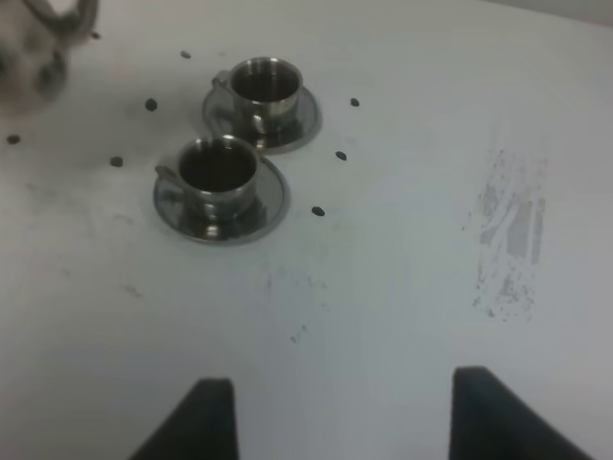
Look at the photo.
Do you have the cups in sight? yes
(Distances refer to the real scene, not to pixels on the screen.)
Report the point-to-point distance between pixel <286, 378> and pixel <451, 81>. 33.9 centimeters
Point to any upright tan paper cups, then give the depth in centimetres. I don't see any upright tan paper cups in this image.
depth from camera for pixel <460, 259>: 45.4 centimeters
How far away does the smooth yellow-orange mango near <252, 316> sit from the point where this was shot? I don't see any smooth yellow-orange mango in this image.
